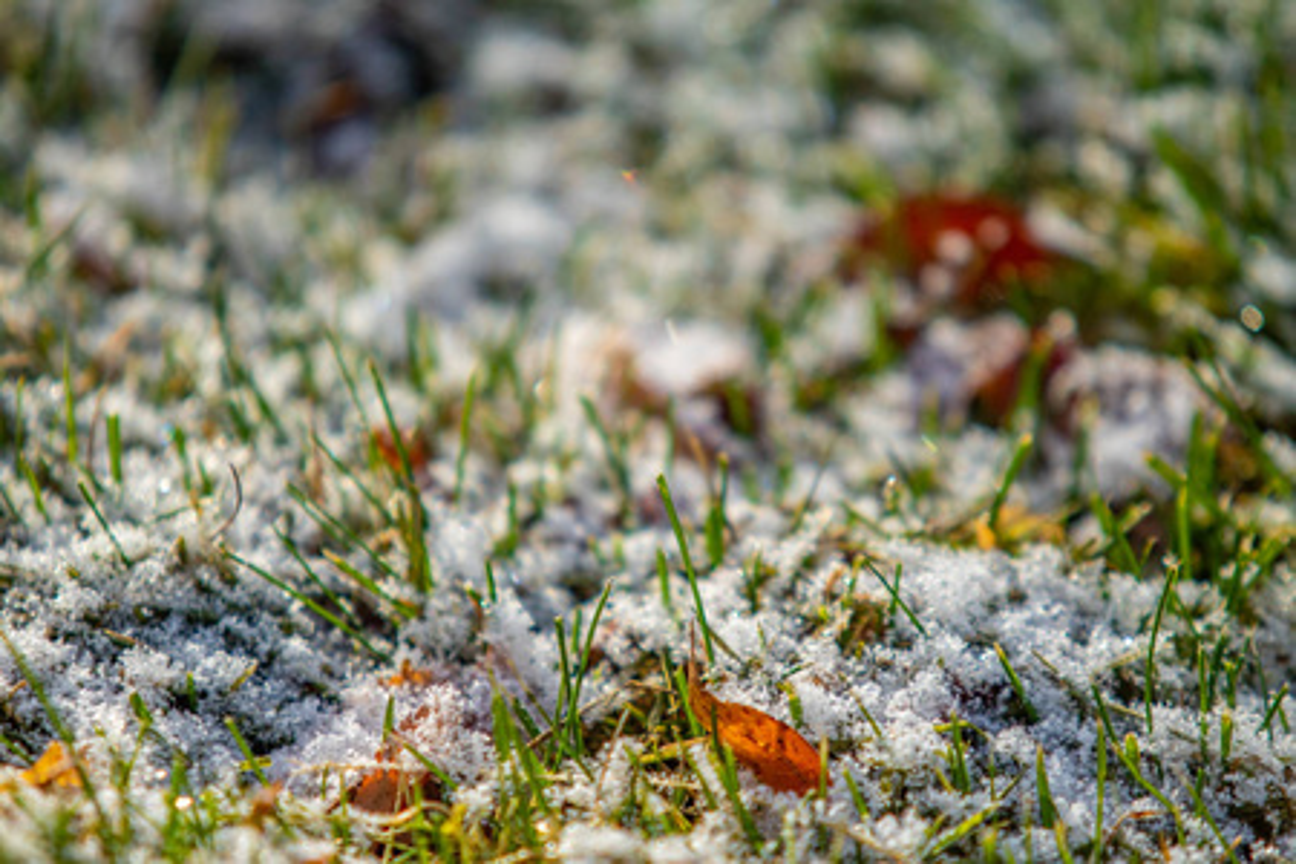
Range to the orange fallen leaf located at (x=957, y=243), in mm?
385 mm
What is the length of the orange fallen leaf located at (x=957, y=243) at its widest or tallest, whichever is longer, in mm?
59 mm
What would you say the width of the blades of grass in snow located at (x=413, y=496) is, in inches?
0.1 in
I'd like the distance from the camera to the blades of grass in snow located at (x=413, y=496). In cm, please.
26.3 cm
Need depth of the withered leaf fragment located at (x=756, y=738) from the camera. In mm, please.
230 mm
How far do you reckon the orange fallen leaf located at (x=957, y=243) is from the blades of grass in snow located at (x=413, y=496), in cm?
19.7 cm
